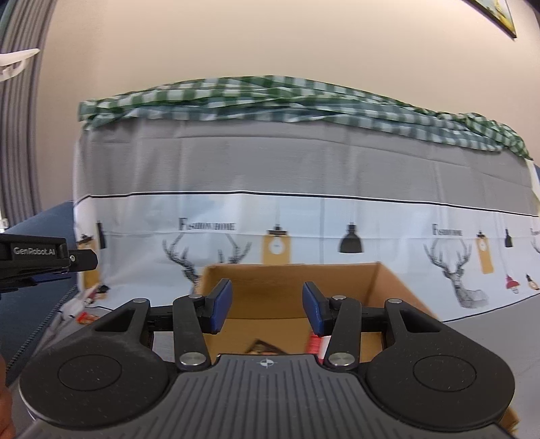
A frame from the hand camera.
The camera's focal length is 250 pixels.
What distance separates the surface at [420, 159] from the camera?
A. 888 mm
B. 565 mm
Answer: B. 565 mm
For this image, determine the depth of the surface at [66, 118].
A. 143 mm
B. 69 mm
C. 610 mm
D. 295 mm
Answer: C. 610 mm
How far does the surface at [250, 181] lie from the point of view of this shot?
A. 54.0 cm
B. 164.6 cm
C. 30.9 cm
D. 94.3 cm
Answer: A. 54.0 cm
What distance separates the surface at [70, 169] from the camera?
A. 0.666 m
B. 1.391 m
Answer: A. 0.666 m
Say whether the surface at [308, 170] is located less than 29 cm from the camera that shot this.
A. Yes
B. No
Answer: B. No
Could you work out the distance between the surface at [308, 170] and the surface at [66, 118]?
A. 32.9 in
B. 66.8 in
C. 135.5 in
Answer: A. 32.9 in
